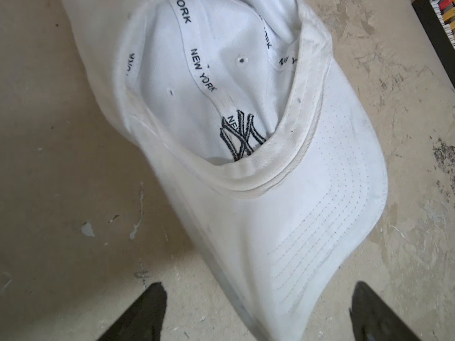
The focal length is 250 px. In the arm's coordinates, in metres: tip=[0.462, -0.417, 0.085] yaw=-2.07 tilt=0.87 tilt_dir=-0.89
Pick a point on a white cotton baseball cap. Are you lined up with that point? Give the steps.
White cotton baseball cap: pixel (228, 123)
Where the gripper would land if lowered vertically: (217, 279)
Offset right in the picture: about -0.001 m
Offset up in the picture: about 0.093 m
Picture right, in the arm's axes = (cos(yaw), sin(yaw)) = (cos(-2.07), sin(-2.07)) = (-0.479, -0.878)
Picture up, in the arm's axes = (-sin(yaw), cos(yaw)) = (0.878, -0.479)
Move = offset right * picture right + offset up * picture up = -0.001 * (-0.479, -0.878) + 0.093 * (0.878, -0.479) = (0.082, -0.044) m
New position = tip + move = (0.462, -0.417) + (0.082, -0.044) = (0.544, -0.461) m
Length of the move = sqrt(0.082^2 + (-0.044)^2) = 0.093 m
Lined up (within 0.02 m)? 0.093 >= 0.02, so no
